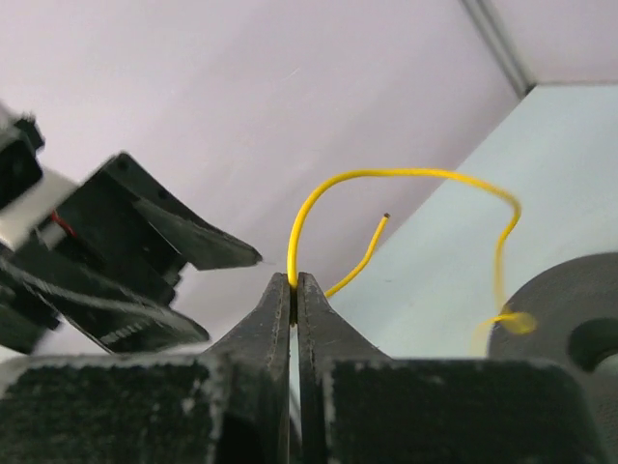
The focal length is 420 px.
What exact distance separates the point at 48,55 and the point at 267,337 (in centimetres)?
69.3

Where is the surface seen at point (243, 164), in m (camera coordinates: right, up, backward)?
(-0.115, 0.118, -0.729)

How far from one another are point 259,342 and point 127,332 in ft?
0.63

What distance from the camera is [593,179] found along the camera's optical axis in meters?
0.56

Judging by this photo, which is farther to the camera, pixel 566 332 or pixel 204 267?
pixel 566 332

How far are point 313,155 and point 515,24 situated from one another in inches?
16.49

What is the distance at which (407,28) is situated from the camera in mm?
742

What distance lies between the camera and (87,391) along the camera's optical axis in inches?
1.27

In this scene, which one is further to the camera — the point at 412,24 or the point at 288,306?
the point at 412,24

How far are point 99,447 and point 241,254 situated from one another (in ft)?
0.76

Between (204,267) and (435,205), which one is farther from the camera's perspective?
(435,205)

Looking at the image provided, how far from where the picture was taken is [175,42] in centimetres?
63.8

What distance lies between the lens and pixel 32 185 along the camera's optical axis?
256 millimetres

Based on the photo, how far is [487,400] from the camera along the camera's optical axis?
33 mm

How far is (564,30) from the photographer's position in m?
0.67

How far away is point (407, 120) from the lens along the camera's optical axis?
0.80 meters

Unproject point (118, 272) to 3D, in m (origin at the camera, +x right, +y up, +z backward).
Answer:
(-0.124, -0.026, -0.266)

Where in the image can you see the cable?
[406, 174]
